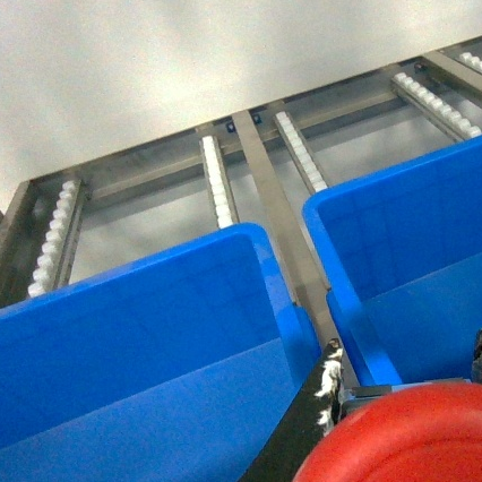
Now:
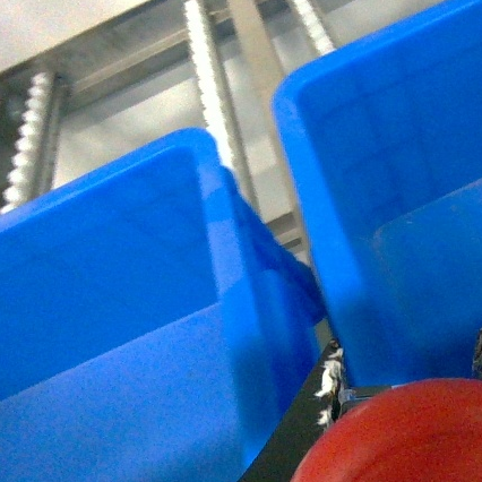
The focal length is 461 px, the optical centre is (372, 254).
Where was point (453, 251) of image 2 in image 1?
[410, 321]
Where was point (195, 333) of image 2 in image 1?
[211, 378]
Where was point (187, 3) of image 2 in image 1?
[204, 138]
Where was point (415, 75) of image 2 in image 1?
[389, 201]
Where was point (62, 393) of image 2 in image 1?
[91, 427]
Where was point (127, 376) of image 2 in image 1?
[151, 412]
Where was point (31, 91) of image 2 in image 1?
[61, 194]
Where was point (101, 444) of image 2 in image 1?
[125, 466]
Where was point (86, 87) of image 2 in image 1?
[106, 194]
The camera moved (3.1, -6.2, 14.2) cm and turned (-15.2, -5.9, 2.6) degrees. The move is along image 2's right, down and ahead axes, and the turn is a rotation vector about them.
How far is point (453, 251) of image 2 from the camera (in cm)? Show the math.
In image 1: (410, 321)
Lens distortion: small
Corrected for the turn = (410, 321) rotated by (15.2, 5.9, -2.6) degrees = (459, 195)
Shift in y = 195 − 251 = -56 px
Pixels from centre = 195 − 254 = -59 px
Depth = (focal length × move down − pixels from centre × move ahead) / shift = (461 × (-6.2) − (-59) × 14.2) / (-56) = (-2858.2 − (-837.8)) / (-56) = -2020.4 / (-56) = 36.1 cm
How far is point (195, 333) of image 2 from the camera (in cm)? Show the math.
In image 1: (211, 378)
Lens distortion: small
Corrected for the turn = (211, 378) rotated by (15.2, 5.9, -2.6) degrees = (270, 257)
Shift in y = 257 − 333 = -76 px
Pixels from centre = 257 − 254 = 3 px
Depth = (focal length × move down − pixels from centre × move ahead) / shift = (461 × (-6.2) − 3 × 14.2) / (-76) = (-2858.2 − 42.6) / (-76) = -2900.8 / (-76) = 38.2 cm
